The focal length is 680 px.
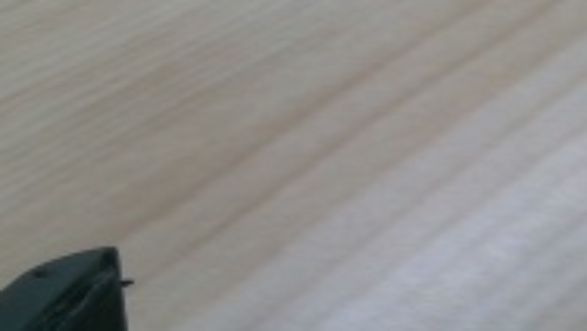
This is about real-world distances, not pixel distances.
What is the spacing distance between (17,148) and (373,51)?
80 mm

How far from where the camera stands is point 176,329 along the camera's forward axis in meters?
0.126

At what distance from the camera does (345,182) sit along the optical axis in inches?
5.51

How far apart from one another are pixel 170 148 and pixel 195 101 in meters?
0.013

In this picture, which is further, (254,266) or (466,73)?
(466,73)

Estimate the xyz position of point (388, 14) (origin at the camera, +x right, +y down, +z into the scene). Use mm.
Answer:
(23, -35, 162)

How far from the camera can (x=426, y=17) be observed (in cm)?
16.1

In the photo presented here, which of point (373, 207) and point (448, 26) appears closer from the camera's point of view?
point (373, 207)

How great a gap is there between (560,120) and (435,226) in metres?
0.038

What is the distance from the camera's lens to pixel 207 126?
0.149m

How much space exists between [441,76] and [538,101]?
2.2cm

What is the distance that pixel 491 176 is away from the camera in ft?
0.453

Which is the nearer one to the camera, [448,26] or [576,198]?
[576,198]

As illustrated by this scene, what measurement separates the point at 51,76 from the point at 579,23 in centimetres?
12.1

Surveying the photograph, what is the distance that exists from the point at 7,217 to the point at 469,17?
11.0cm

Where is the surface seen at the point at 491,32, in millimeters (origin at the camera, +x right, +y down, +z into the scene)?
(46, -30, 157)

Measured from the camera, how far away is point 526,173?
0.138 metres

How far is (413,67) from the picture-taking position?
15.4 centimetres

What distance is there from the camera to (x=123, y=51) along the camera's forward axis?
161 millimetres

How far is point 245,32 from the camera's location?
16.2 cm

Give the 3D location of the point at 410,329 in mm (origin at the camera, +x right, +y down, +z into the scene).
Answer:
(22, 31, 123)
